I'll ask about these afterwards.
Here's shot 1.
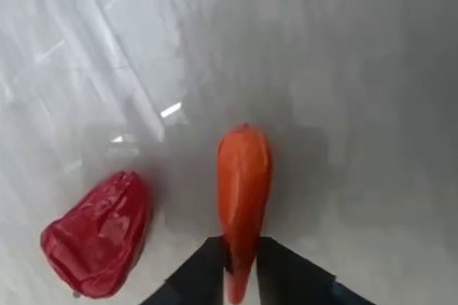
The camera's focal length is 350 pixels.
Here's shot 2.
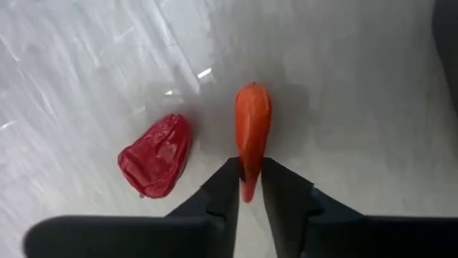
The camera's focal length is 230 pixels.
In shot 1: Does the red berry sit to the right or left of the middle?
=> left
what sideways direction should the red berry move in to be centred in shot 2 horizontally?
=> right
